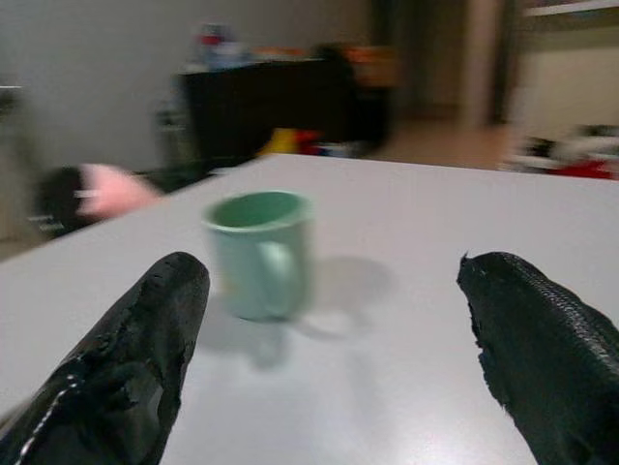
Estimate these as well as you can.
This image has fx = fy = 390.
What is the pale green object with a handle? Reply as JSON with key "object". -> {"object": "mug"}
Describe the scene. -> A pale green mug stands on a white table, between two black gripper fingers in the foreground. Behind the table is a blurry room with a grey wall, a dark piece of furniture with items on top, and a doorway. Something pink and black is visible past the table's edge on the left.
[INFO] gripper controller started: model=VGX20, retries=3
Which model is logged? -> VGX20
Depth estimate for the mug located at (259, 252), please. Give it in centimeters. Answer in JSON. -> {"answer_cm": 27.1}
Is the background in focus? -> No, the background is blurry.
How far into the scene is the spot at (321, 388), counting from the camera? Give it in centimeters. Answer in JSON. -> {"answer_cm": 25.1}
